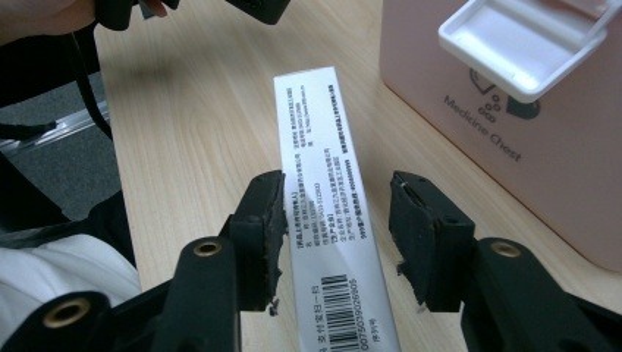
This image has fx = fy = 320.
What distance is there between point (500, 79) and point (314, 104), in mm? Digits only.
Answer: 71
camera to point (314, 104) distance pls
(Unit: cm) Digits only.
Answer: 13.7
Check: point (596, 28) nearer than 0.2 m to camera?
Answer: yes
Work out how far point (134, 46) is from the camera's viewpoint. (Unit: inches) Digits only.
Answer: 12.5
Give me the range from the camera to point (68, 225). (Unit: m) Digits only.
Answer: 0.334
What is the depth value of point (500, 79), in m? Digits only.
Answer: 0.116
